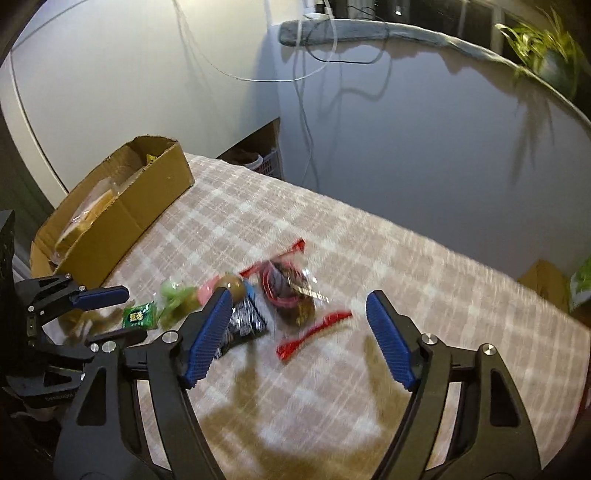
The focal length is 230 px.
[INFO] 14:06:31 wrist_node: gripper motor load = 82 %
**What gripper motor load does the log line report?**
The log line reports a gripper motor load of 82 %.

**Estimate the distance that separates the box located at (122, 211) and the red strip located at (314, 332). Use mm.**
225 millimeters

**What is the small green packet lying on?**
The checked tablecloth

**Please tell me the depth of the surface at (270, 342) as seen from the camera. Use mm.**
155 millimeters

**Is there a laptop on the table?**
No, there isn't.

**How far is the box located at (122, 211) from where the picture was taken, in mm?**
192 millimeters

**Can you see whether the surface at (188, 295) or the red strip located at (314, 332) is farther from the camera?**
the surface at (188, 295)

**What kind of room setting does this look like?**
Indoors, at a table near a windowsill

